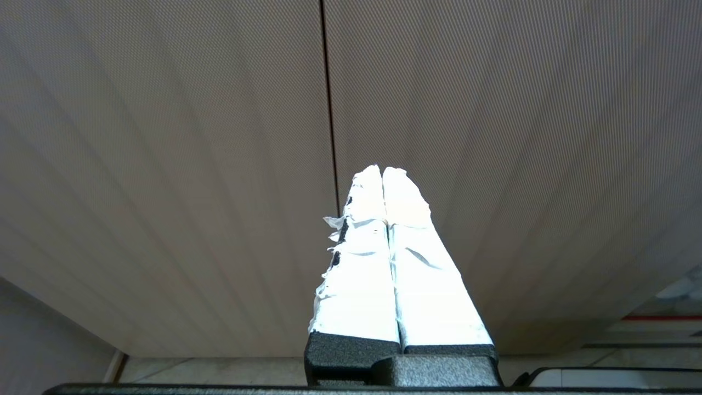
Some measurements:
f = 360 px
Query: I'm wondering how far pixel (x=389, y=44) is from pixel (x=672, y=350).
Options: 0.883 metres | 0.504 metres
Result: 0.883 metres
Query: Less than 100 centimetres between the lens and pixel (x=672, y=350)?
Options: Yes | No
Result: Yes
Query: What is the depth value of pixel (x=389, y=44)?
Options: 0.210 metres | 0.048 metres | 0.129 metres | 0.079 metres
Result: 0.210 metres
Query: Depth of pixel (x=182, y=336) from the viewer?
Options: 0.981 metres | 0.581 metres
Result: 0.581 metres
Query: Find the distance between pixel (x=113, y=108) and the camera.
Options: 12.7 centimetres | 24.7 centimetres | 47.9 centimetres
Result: 24.7 centimetres
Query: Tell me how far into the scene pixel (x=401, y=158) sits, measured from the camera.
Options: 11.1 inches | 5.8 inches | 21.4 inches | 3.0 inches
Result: 11.1 inches
